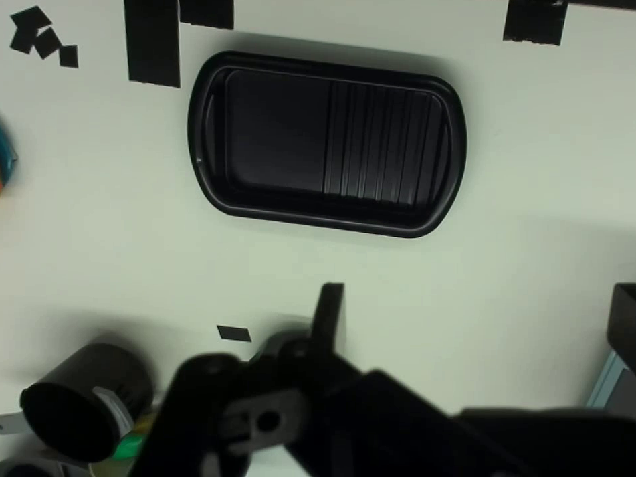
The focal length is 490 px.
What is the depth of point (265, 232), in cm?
51.9
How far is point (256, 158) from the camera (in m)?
0.487
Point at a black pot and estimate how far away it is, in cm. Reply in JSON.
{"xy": [93, 379], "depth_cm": 52.4}
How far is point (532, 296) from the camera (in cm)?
52.8
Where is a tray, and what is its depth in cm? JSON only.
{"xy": [277, 129], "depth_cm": 47.4}
